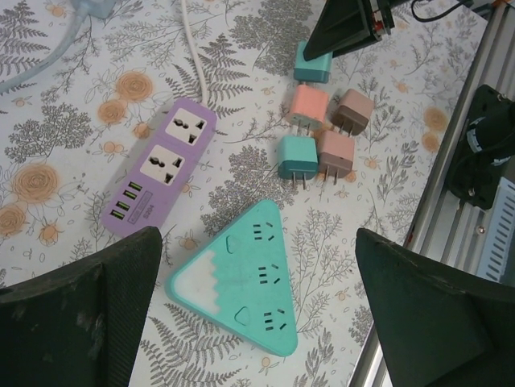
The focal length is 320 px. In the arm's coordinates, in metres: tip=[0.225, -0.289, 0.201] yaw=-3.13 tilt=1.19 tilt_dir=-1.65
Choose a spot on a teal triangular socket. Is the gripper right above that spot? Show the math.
Teal triangular socket: at (245, 286)
Where the gripper would land: (225, 264)
Offset right in the picture ≈ 0.020 m
Offset up in the picture ≈ -0.019 m
Picture right, in the arm's axes = (cos(yaw), sin(yaw)) = (cos(-3.13), sin(-3.13)) = (-1.000, -0.012)
Picture up, in the arm's axes = (-sin(yaw), cos(yaw)) = (0.012, -1.000)
Move = offset right * picture right + offset up * picture up = 0.020 * (-1.000, -0.012) + (-0.019) * (0.012, -1.000) = (-0.020, 0.019) m
Goal = tip + move = (0.225, -0.289) + (-0.020, 0.019) = (0.205, -0.270) m
Length of the move = sqrt((-0.020)^2 + 0.019^2) = 0.028 m
Lined up (within 0.02 m)? 0.028 >= 0.02, so no
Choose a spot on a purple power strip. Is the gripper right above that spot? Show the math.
Purple power strip: at (162, 166)
Where the gripper would land: (225, 264)
Offset right in the picture ≈ -0.065 m
Offset up in the picture ≈ 0.096 m
Picture right, in the arm's axes = (cos(yaw), sin(yaw)) = (cos(-3.13), sin(-3.13)) = (-1.000, -0.012)
Picture up, in the arm's axes = (-sin(yaw), cos(yaw)) = (0.012, -1.000)
Move = offset right * picture right + offset up * picture up = -0.065 * (-1.000, -0.012) + 0.096 * (0.012, -1.000) = (0.066, -0.095) m
Goal = tip + move = (0.225, -0.289) + (0.066, -0.095) = (0.291, -0.384) m
Length of the move = sqrt(0.066^2 + (-0.095)^2) = 0.116 m
Lined up (within 0.02 m)? 0.116 >= 0.02, so no
